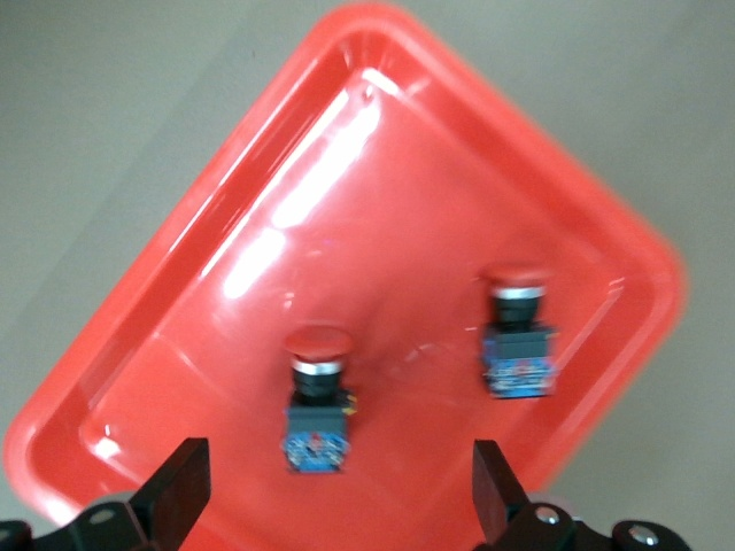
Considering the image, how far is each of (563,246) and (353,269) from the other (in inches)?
5.22

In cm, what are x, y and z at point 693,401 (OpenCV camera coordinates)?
(21.7, 8.1, 29.7)

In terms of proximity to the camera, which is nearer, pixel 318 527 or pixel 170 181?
pixel 170 181

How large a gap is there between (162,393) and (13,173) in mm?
149

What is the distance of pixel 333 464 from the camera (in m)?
0.250

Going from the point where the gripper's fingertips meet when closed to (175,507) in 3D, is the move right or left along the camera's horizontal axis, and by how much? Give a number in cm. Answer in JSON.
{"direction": "left", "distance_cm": 4.4}

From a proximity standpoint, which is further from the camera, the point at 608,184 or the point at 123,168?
the point at 608,184

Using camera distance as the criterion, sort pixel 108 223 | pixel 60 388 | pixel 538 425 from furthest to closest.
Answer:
pixel 538 425
pixel 108 223
pixel 60 388

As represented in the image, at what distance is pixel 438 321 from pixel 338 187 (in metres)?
0.102

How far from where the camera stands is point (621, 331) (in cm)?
27.0

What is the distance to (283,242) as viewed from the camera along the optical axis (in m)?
0.262

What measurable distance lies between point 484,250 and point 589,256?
0.069 m

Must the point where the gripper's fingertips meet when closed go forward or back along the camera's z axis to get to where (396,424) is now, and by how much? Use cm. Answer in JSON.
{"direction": "forward", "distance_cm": 11.6}

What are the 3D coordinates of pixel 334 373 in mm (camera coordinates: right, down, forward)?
(-20, 52, 246)

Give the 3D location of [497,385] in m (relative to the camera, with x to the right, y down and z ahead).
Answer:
(0.074, 0.061, 0.259)

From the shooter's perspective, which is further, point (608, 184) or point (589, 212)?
point (608, 184)

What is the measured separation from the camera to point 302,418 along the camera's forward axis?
0.808ft

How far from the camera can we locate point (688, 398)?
0.296 meters

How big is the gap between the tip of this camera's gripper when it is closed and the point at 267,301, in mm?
124

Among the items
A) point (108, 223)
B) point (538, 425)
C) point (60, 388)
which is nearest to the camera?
point (60, 388)

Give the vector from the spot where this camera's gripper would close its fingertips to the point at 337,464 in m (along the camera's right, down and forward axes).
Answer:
(-0.009, 0.041, 0.086)

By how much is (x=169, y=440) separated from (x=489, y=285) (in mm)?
217

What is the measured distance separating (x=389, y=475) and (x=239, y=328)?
133 millimetres

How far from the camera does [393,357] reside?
276 millimetres

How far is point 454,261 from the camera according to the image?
0.273 metres

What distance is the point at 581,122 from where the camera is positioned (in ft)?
0.893

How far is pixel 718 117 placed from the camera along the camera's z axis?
27.9cm
